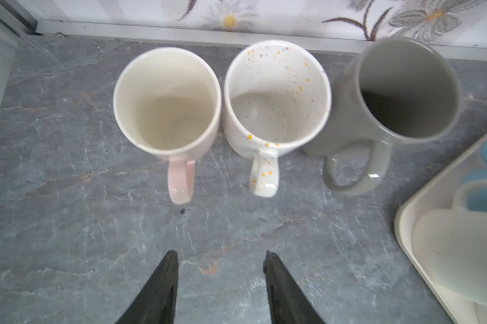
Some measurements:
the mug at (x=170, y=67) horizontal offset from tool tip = 4 cm left
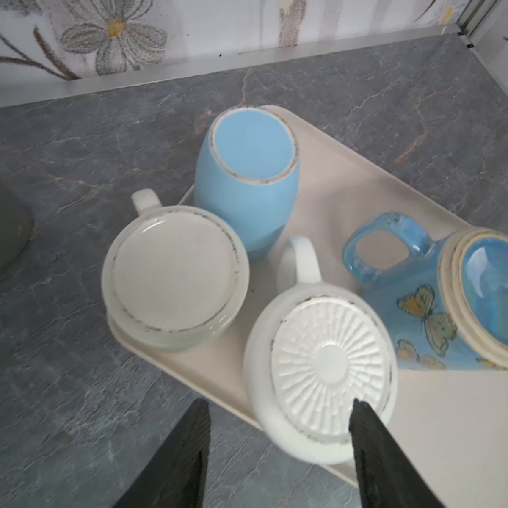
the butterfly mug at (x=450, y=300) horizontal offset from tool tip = 9 cm right
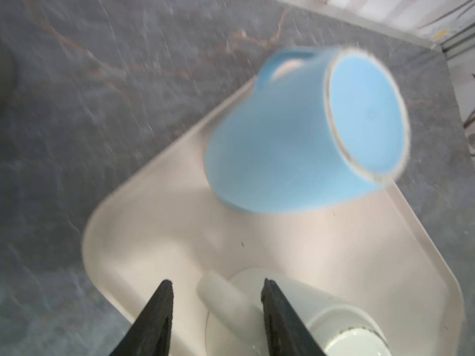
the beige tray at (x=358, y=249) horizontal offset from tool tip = 15 cm right
